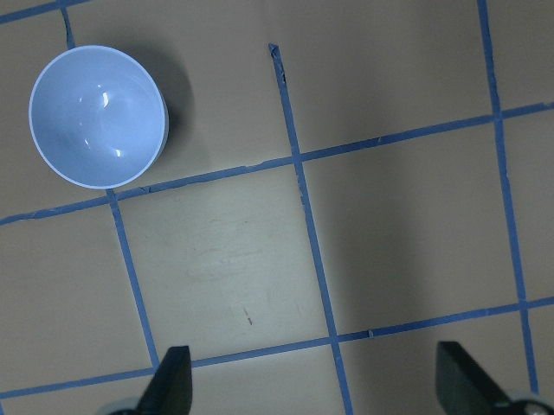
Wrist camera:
### Of point column 5, row 374 and point column 303, row 60, which sits deeper in the scene?
Between point column 303, row 60 and point column 5, row 374, the one that lies farther from the camera is point column 5, row 374.

### Looking at this photo, what's the depth of point column 466, row 196?
Along the camera's viewing axis, point column 466, row 196 is 0.488 m out.

### I'd like the distance from the camera to point column 238, row 77.
In camera coordinates, point column 238, row 77 has a depth of 0.483 m.

